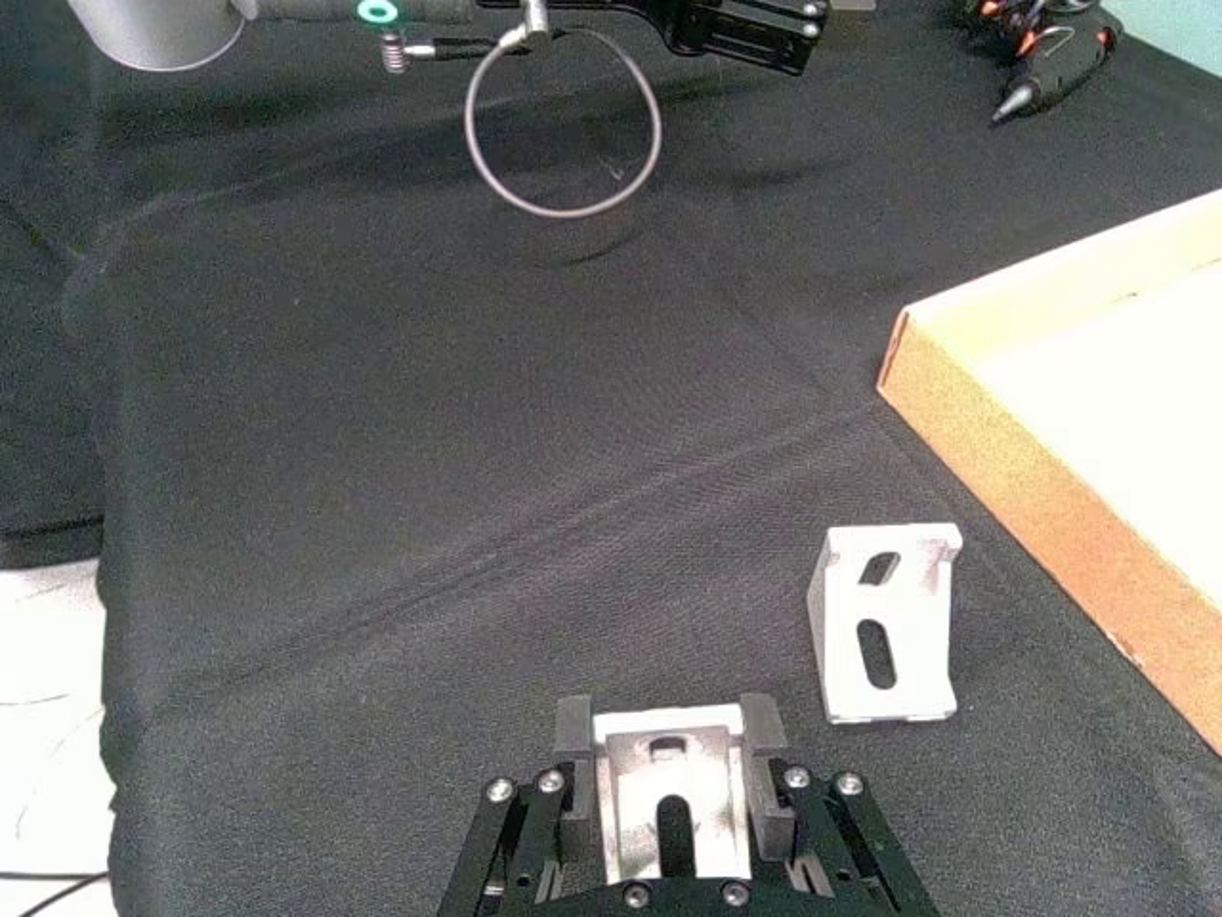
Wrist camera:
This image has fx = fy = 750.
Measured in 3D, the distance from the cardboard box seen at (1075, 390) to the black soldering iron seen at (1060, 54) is 24 centimetres.
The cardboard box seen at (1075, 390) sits 28 centimetres from the camera.
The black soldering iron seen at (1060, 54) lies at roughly 40 centimetres from the camera.
